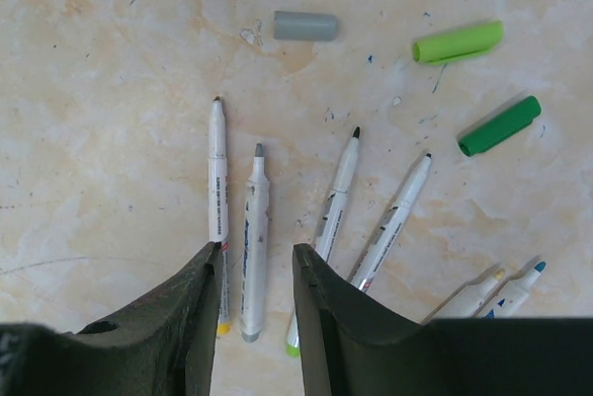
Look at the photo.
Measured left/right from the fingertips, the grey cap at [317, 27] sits 27 mm to the right.
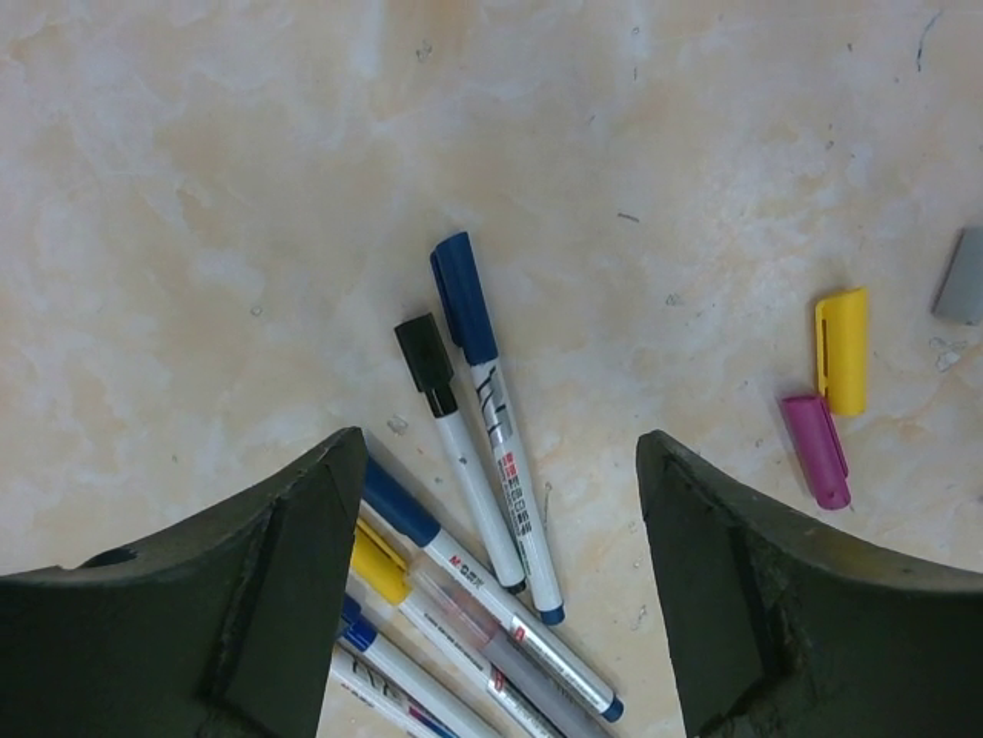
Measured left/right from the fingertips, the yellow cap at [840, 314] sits 108 mm to the right.
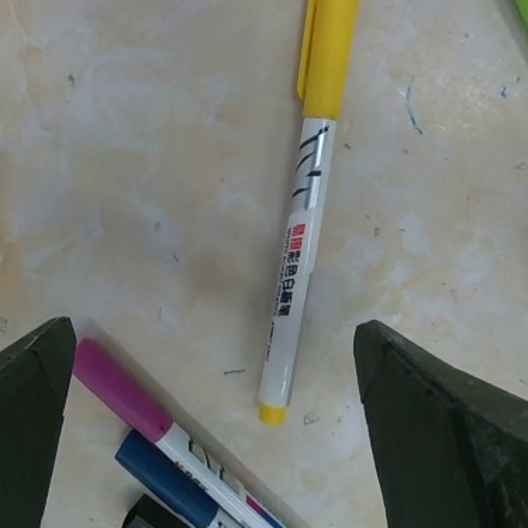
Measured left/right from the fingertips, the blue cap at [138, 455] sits 26 mm to the left.
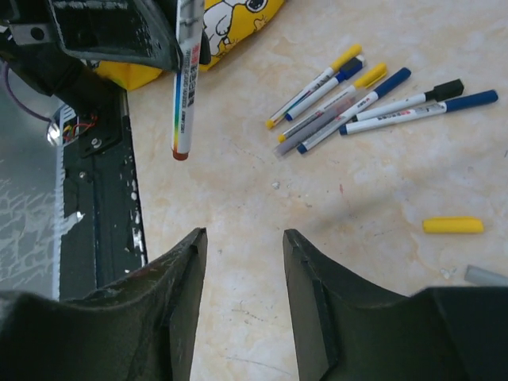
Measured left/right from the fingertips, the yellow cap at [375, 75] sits 135 mm to the right.
